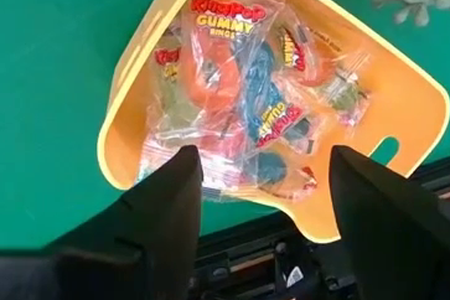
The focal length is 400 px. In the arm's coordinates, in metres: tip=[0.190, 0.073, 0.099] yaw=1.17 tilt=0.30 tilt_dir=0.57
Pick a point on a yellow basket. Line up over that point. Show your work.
Yellow basket: pixel (408, 114)
Where the gripper would land: (223, 73)
Error right in the picture ~ 0.101 m
Error up in the picture ~ -0.041 m
Picture right, in the arm's axes = (cos(yaw), sin(yaw)) = (cos(1.17), sin(1.17)) = (0.390, 0.921)
Picture up, in the arm's axes = (-sin(yaw), cos(yaw)) = (-0.921, 0.390)
Move = error right * picture right + error up * picture up = 0.101 * (0.390, 0.921) + (-0.041) * (-0.921, 0.390) = (0.077, 0.077) m
Goal = tip + move = (0.190, 0.073) + (0.077, 0.077) = (0.267, 0.150) m
Length of the move = sqrt(0.077**2 + 0.077**2) = 0.109 m
Lined up before moving (within 0.02 m)? 0.109 >= 0.02, so no
